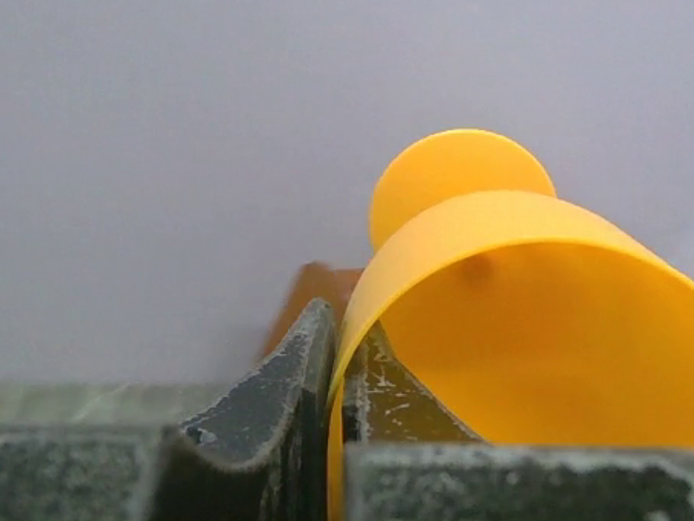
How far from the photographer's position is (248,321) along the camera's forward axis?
0.77 metres

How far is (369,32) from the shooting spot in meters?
0.60

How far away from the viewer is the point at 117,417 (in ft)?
2.37

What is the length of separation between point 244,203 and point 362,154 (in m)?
0.13

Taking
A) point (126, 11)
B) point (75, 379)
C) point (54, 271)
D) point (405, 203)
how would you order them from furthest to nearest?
point (75, 379) > point (54, 271) > point (126, 11) > point (405, 203)

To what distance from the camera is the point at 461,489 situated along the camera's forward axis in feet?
0.11

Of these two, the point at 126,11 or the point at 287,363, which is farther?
the point at 126,11

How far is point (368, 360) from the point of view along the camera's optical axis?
107mm

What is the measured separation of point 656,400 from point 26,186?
1.874 ft

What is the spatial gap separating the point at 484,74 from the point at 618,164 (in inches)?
10.20

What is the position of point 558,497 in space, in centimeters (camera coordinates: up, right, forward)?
(-1.2, 1.0, 3.2)

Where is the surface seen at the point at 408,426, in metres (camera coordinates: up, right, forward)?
(-0.020, 0.008, 0.081)

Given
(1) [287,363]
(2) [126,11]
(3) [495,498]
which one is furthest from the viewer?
(2) [126,11]

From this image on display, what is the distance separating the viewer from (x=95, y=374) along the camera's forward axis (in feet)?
2.43

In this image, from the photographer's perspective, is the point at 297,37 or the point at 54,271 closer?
the point at 297,37

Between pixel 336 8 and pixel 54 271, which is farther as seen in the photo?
pixel 54 271

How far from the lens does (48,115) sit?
0.55 meters

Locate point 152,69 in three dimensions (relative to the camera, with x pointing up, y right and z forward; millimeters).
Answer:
(161, -163, 557)

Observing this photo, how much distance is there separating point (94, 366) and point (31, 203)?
215mm

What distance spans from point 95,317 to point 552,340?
0.61 metres

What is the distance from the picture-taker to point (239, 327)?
772 millimetres

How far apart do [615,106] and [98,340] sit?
63.5 cm

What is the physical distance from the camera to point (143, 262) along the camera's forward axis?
2.217ft
